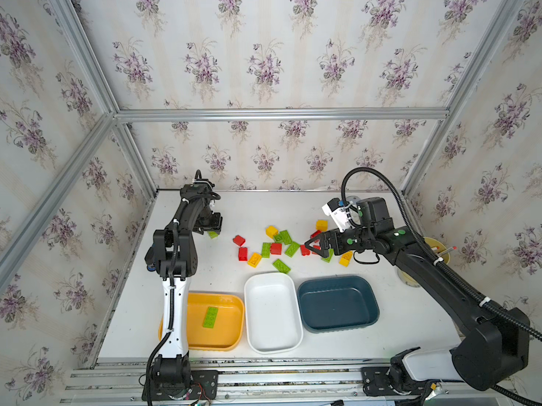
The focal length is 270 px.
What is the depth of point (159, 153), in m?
1.16
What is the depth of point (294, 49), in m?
0.88
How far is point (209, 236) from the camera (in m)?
1.06
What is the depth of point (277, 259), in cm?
100.2
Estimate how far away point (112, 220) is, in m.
0.97
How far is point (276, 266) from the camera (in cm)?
98.6
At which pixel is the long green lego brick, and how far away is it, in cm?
(211, 312), 86.7 cm
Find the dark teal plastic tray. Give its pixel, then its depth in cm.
(333, 303), 91.6 cm
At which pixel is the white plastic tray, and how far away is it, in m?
(274, 322), 0.856 m
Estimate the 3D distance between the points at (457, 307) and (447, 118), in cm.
81.2
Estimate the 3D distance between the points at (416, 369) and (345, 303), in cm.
32.4
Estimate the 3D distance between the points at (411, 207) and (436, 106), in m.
0.46
